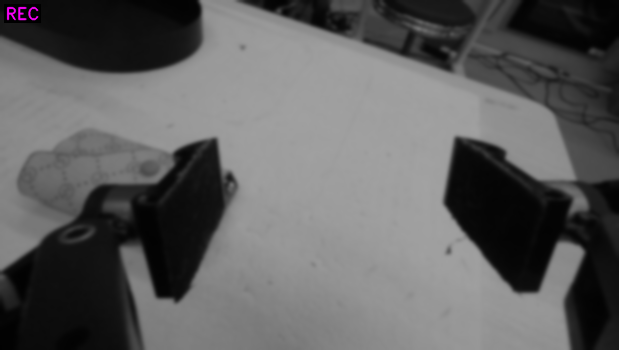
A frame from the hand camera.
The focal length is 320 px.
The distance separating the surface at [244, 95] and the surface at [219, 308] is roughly 7.7 inches.
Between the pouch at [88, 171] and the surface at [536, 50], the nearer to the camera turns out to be the pouch at [88, 171].
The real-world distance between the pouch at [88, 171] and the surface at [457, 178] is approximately 7.3 inches.
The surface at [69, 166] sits 6.9 inches from the camera.
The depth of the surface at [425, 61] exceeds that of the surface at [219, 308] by 67.4 inches.
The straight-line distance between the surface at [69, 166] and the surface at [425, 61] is 79.0 inches.
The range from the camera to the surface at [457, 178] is 4.1 inches.
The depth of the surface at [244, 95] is 11.7 inches.
